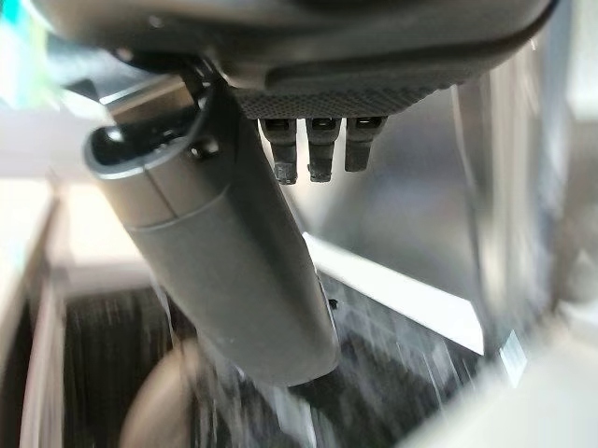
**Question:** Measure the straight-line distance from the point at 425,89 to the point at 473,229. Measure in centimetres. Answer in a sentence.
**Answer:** The point at 473,229 lies at a distance from the point at 425,89 of about 25.1 cm.

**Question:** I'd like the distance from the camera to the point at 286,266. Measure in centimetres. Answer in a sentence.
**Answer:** The distance between the lens and the point at 286,266 is 7.4 cm.

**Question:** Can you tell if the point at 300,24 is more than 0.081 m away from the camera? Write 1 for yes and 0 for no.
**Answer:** 0

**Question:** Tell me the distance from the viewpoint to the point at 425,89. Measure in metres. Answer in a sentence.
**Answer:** The z-distance from the camera to the point at 425,89 is 0.067 m.

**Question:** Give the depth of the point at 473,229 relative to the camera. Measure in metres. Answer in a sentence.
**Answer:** From the lens, the point at 473,229 is about 0.274 m away.

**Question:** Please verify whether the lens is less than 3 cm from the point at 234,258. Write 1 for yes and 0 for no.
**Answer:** 0

